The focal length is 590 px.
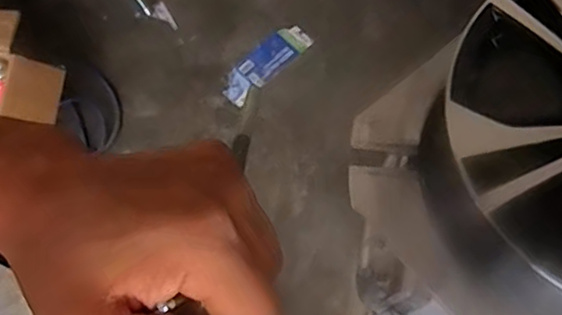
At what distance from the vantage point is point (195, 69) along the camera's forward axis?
1.659 metres

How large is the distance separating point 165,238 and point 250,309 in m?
0.042

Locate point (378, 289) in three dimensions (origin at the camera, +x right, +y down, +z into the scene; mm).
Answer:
(180, 243, 1076)

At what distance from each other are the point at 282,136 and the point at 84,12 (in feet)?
2.358

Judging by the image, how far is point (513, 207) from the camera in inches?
33.48

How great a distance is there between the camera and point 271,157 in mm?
1514

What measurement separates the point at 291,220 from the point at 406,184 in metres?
0.657

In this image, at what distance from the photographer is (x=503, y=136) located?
0.618 m

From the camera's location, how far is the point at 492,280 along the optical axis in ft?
2.519

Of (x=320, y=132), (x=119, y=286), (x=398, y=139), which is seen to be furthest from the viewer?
(x=320, y=132)

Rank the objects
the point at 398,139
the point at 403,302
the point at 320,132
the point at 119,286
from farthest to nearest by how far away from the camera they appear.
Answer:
the point at 320,132, the point at 403,302, the point at 398,139, the point at 119,286

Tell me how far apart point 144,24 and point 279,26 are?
0.377m

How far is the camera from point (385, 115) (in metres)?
0.824

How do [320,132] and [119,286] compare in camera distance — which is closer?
[119,286]

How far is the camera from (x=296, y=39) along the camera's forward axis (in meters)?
1.636

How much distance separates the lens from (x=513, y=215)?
84.8 centimetres

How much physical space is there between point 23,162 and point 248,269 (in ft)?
0.342

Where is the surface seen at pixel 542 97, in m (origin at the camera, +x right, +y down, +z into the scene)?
(0.379, -0.087, 0.849)

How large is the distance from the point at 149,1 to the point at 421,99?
1.043 metres

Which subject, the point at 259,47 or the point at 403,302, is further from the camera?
the point at 259,47

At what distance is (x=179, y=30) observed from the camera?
5.364 ft

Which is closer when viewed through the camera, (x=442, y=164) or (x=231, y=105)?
(x=442, y=164)

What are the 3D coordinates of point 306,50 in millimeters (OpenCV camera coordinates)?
(70, -298, 1627)
